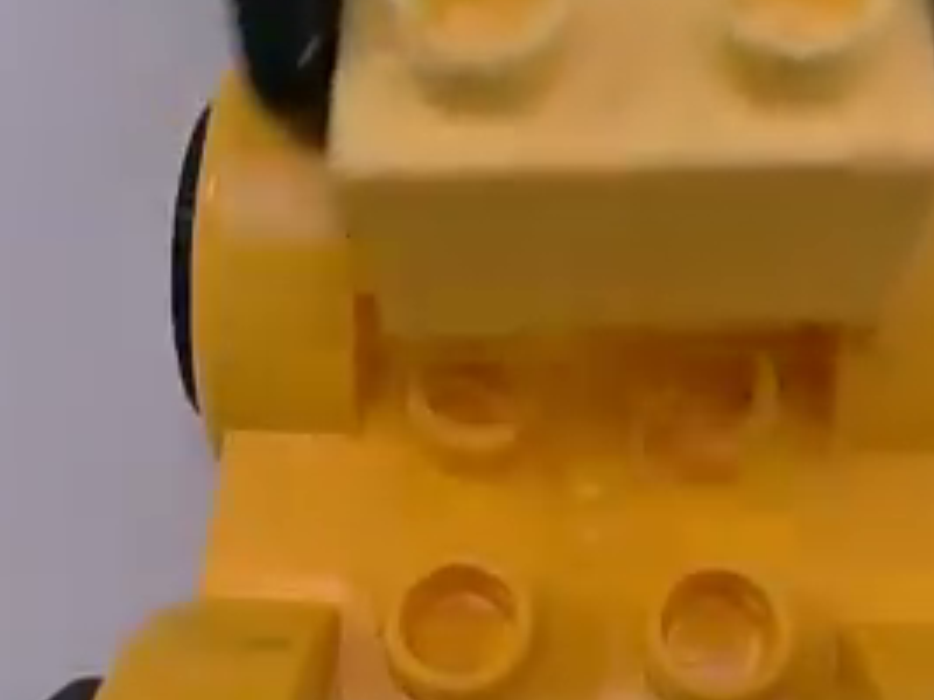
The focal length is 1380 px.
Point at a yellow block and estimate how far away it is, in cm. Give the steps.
Location: (645, 89)
Opposite edges: (343, 18), (930, 0)
Size in the image = √((930 − 343)² + (18 − 0)²) = 587 px
Physical size ≈ 3.3 cm
Depth = focal length × physical size / size in the image = 1380 × 3.3 / 587 = 7.8 cm
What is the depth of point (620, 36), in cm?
7.6
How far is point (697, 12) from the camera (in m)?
0.077
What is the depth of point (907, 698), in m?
0.079
